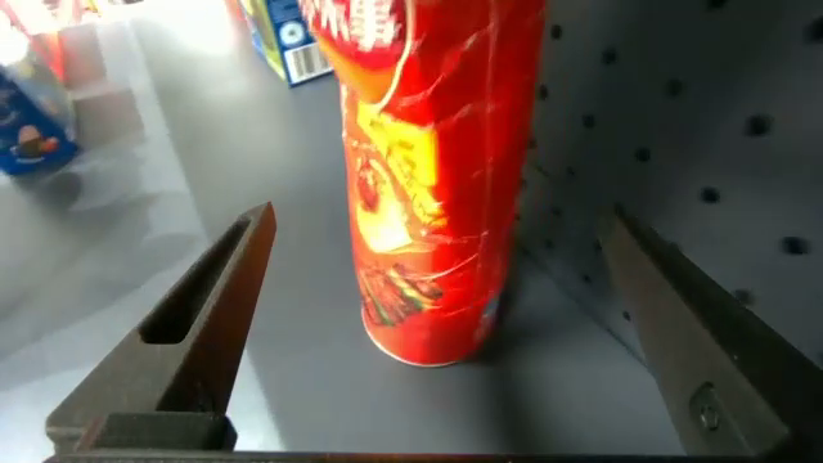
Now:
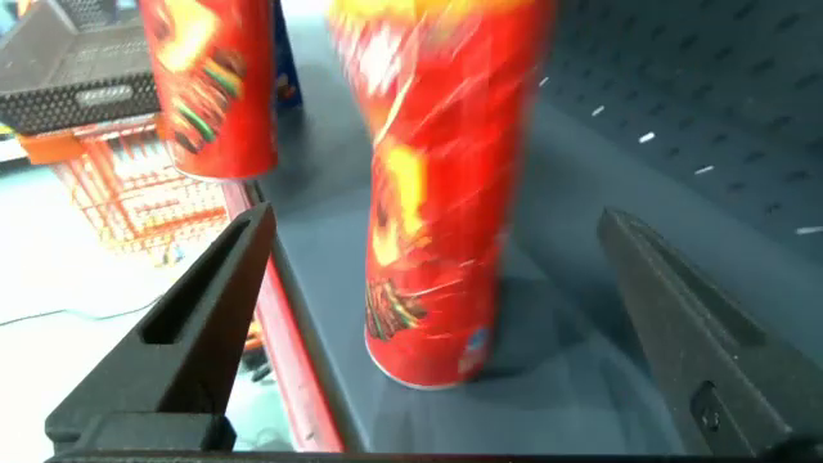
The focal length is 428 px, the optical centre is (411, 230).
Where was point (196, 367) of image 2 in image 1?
on the gripper
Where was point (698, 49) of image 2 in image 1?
hidden
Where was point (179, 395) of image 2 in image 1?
on the gripper
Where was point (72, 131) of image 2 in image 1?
out of view
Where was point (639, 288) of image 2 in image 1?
on the gripper
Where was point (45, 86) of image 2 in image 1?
out of view
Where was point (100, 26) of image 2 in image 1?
out of view
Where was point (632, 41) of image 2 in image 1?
hidden
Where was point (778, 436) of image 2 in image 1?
on the gripper
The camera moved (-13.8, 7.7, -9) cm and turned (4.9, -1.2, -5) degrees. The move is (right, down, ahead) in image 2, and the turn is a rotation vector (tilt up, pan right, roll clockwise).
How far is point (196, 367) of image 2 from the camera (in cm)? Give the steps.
In image 1: it moves with the camera, so can't triangulate
Estimated depth ~ 7.7 cm
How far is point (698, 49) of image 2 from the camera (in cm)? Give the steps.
In image 1: hidden, so can't triangulate
Estimated depth ~ 27.4 cm
